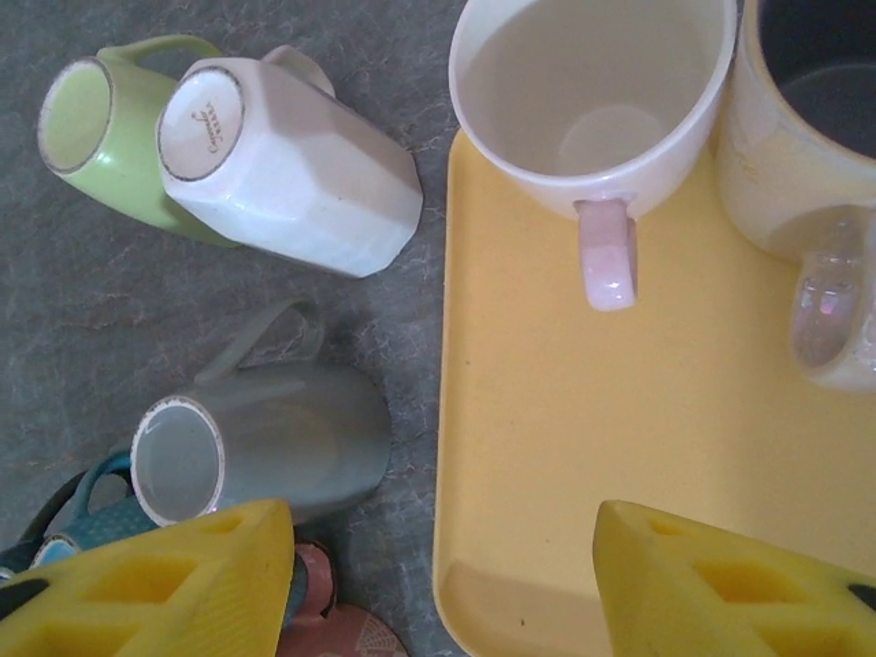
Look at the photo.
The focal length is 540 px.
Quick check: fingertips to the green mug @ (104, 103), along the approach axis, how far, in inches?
7.7 inches
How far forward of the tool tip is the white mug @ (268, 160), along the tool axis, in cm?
13.8 centimetres
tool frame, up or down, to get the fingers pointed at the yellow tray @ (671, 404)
down
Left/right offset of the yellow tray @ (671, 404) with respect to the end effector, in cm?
9.8 centimetres to the right
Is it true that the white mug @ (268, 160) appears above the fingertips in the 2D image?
yes
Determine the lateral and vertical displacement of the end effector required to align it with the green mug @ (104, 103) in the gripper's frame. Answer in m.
0.156 metres to the left, 0.057 metres up
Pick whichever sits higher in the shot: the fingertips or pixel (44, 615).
the fingertips
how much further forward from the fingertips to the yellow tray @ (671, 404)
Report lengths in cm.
12.3 centimetres
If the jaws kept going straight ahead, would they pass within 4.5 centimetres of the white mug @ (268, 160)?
no
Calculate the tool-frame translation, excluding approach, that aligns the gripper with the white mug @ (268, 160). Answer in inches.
2.6 inches to the left, 1.6 inches up
